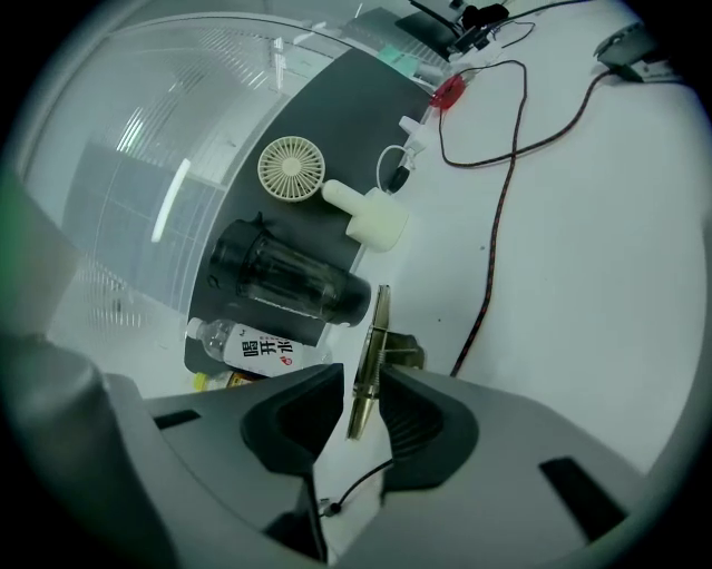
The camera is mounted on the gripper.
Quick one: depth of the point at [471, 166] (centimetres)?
13
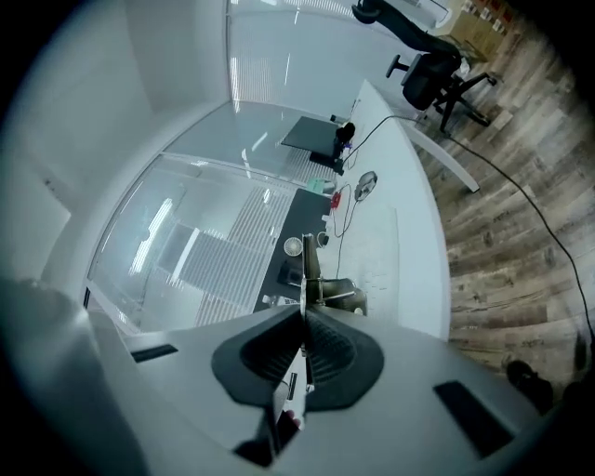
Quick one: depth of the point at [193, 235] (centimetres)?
72
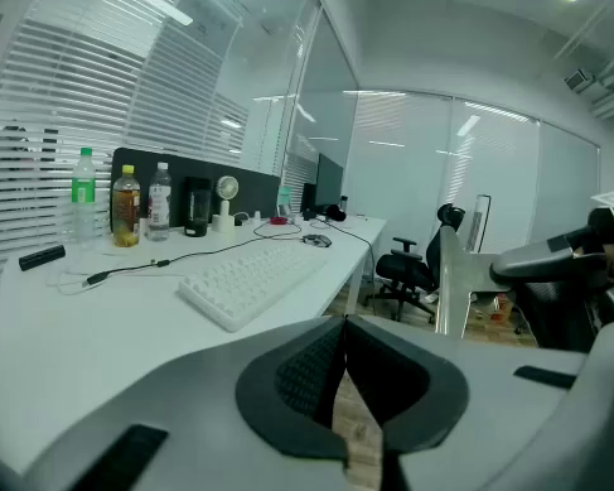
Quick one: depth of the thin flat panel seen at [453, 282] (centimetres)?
15
